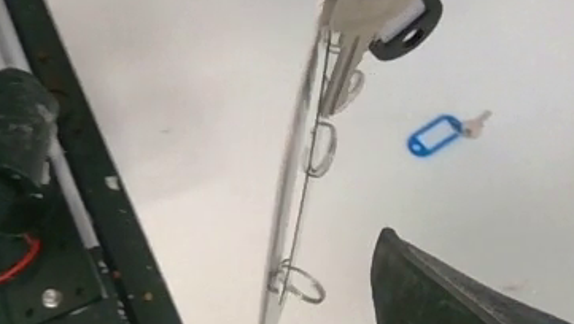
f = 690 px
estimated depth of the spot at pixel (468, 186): 22.1 in.
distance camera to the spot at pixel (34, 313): 19.0 in.
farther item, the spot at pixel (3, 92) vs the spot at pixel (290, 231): The spot at pixel (290, 231).
